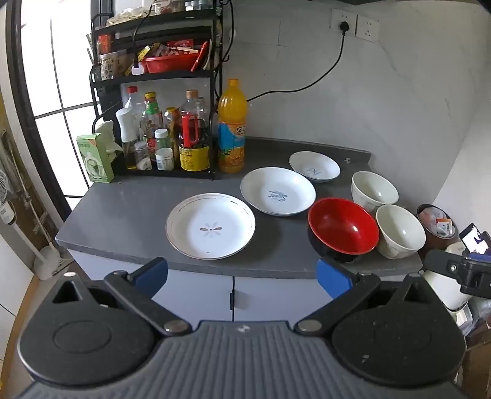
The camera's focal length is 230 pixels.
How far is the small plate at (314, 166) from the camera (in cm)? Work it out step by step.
Physical span: about 16.8 cm
Edge pixels: (292, 153), (336, 177)
Apparent span = sqrt((336 - 292)^2 + (177 - 153)^2) = 50 px
Distance from the camera = focal length * physical span / apparent span = 230 * 16.8 / 50 = 77.3 cm
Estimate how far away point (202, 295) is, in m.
0.563
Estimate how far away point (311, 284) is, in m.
0.496
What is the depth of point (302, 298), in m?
0.545
